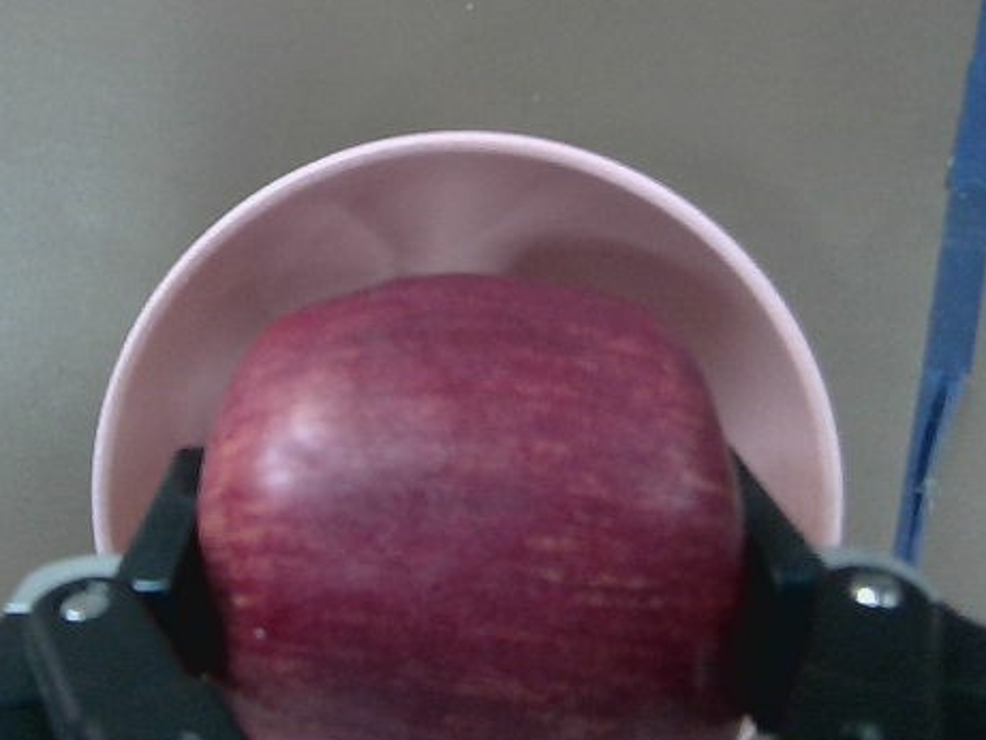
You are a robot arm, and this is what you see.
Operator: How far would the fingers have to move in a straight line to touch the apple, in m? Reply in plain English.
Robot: Straight-line range from the fingertips to the apple: 0.039 m.
